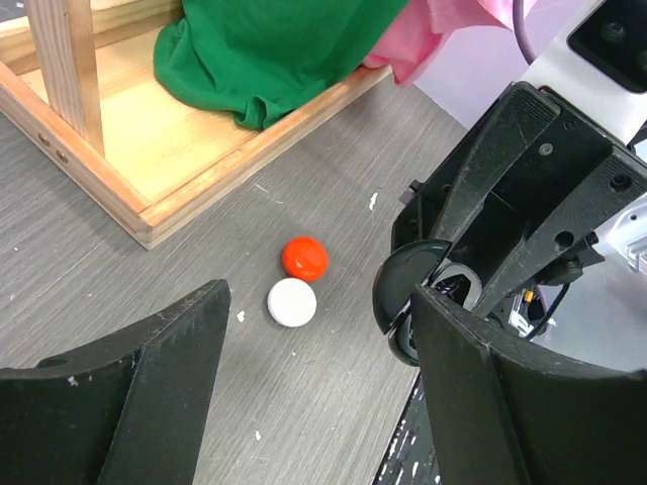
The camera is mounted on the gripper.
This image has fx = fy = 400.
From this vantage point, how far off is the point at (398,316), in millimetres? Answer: 157 millimetres
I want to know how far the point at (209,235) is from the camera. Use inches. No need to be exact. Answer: 16 inches
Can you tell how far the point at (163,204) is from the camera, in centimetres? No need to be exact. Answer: 34 centimetres
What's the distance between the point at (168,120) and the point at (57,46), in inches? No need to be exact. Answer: 7 inches
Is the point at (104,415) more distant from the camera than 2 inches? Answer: yep
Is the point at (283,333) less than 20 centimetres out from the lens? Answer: nope
